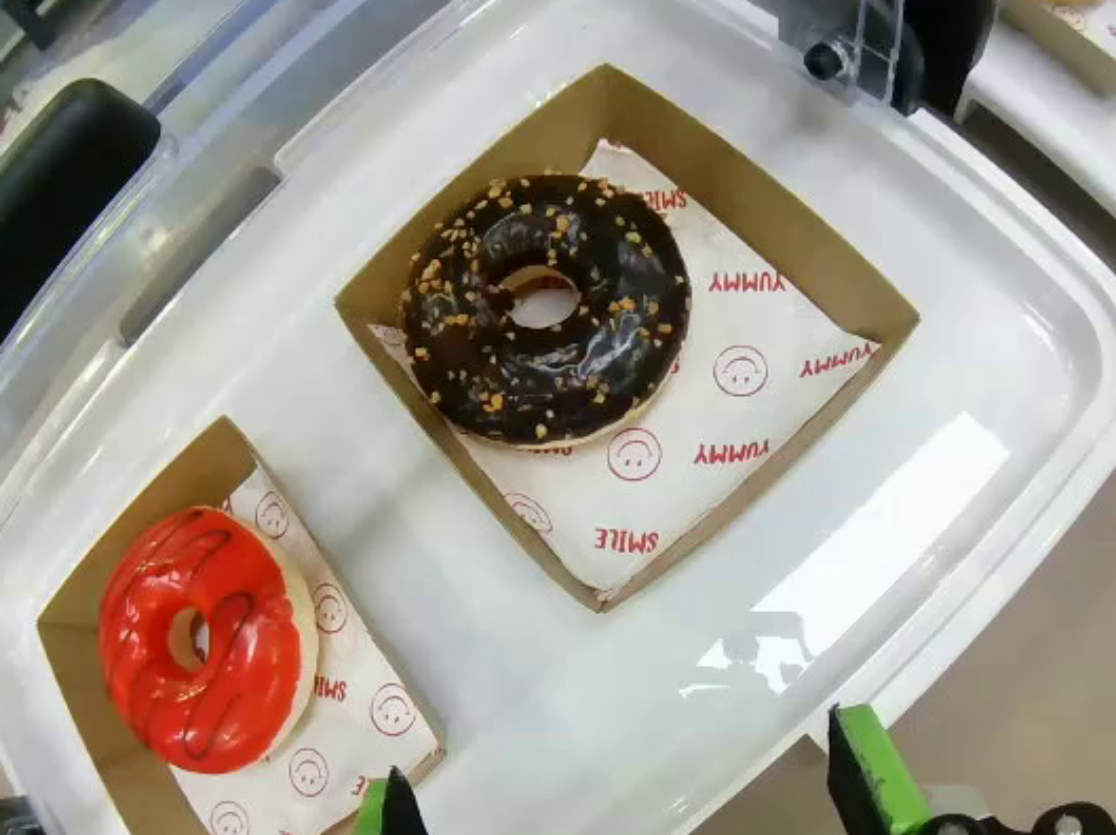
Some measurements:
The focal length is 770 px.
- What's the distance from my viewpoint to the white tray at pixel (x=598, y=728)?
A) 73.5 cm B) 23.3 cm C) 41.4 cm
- B
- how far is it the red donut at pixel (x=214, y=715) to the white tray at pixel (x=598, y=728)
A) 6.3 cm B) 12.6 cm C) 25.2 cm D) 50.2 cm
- B
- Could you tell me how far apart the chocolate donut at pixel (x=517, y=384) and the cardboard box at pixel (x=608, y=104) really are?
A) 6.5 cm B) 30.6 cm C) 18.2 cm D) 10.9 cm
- D
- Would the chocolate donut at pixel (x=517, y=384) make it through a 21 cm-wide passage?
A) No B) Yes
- B
